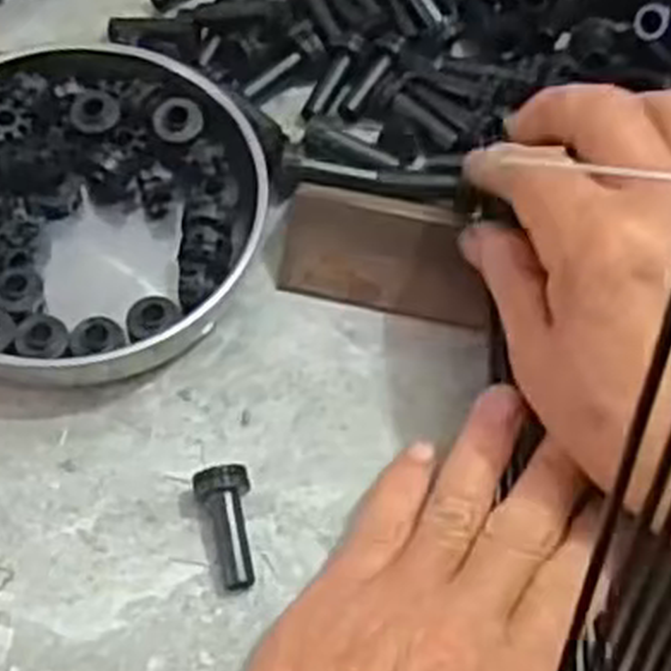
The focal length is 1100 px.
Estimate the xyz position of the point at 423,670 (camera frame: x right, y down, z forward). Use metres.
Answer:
(0.023, 0.089, 0.293)

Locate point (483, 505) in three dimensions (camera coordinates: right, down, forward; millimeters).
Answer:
(44, 51, 336)

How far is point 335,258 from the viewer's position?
15.75 inches

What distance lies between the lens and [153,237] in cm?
43.6

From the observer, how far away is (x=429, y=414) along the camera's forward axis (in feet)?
1.251

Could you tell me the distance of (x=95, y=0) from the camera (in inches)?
19.00

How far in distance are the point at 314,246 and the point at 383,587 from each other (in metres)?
0.135

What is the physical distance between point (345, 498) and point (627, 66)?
22.2cm

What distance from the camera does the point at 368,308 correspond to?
404 millimetres

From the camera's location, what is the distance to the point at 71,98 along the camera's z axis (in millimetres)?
418

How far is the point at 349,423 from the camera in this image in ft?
1.244

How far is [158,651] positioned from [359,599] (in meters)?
0.068

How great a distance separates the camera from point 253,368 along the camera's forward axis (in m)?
0.389

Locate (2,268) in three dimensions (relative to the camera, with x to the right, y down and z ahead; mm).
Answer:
(-119, -24, 385)

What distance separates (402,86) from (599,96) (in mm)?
119

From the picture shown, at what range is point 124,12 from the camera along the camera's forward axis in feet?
1.576

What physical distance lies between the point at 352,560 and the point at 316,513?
37 millimetres

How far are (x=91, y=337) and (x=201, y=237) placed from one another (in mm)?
53
